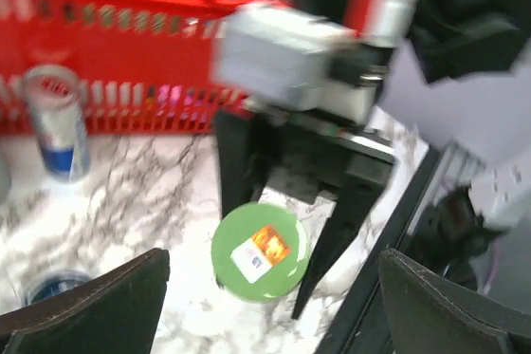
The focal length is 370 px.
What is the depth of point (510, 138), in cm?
72.0
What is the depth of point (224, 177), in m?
0.214
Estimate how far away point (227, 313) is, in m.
0.447
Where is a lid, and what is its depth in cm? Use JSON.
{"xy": [260, 248], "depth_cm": 18.3}
